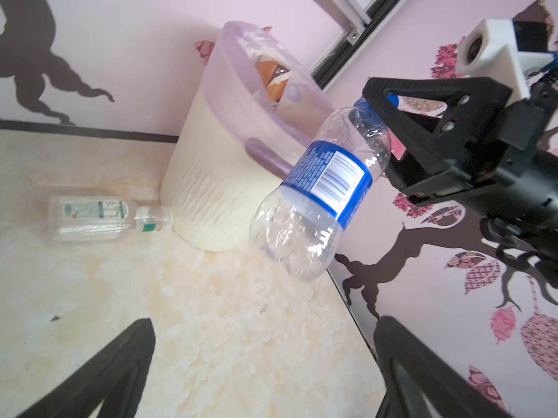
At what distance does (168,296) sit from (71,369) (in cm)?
13.4

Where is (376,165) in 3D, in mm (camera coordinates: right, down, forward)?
(72, -31, 179)

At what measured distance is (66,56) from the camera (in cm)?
34.4

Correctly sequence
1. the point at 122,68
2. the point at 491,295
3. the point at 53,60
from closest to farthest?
the point at 53,60 < the point at 122,68 < the point at 491,295

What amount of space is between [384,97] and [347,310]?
1.939ft

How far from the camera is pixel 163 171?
0.49 m

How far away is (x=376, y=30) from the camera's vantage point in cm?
58.9

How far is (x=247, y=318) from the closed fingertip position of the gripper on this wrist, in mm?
386

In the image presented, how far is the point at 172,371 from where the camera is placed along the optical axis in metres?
0.33

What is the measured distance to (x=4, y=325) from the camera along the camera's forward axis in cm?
24.8

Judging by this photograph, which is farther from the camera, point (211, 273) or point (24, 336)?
point (211, 273)

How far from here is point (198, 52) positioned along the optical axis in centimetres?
45.9

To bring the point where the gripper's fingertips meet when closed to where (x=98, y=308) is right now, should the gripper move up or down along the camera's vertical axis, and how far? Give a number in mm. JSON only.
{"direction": "down", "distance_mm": 80}

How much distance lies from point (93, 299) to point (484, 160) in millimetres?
443

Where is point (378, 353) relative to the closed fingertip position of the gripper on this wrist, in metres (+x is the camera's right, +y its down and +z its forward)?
(0.048, 0.008, 0.004)

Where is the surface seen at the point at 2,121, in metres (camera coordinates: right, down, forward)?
(-0.458, -0.135, 0.347)

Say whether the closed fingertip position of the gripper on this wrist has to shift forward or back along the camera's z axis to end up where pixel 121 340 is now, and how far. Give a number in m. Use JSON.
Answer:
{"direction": "back", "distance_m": 0.021}

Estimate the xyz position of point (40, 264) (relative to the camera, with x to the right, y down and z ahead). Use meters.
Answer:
(-0.316, 0.069, 0.290)

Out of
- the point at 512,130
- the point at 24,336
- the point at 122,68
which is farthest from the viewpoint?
the point at 122,68

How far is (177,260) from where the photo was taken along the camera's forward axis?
41.2 centimetres

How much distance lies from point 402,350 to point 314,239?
0.08 metres

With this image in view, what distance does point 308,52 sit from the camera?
616 mm

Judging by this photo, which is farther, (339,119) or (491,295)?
(491,295)

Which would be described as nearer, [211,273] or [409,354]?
[409,354]

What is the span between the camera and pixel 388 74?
1.945ft

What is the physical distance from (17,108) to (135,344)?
1.686 ft

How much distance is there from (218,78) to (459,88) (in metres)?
0.23
